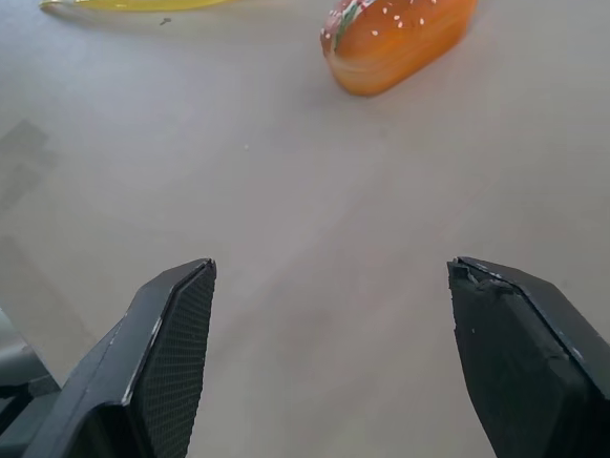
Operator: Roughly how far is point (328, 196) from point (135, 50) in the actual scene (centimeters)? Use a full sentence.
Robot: The estimated distance from point (135, 50) to point (328, 196) is 18.1 centimeters.
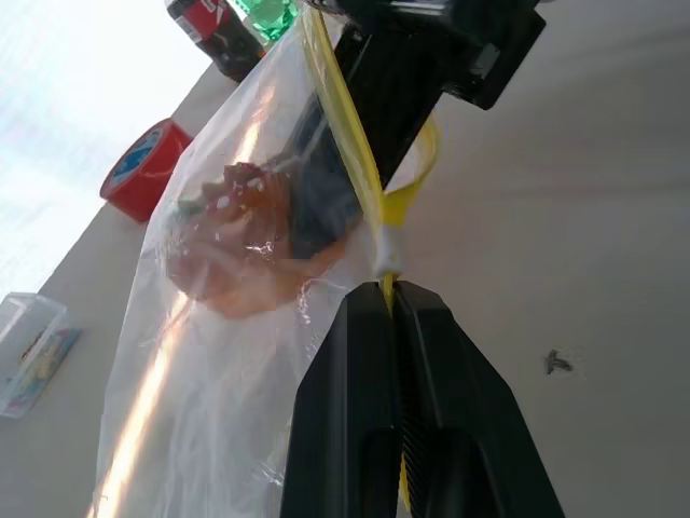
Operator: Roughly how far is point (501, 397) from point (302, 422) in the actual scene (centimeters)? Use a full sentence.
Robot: The estimated distance from point (302, 422) to point (501, 397) is 3.0 centimeters.
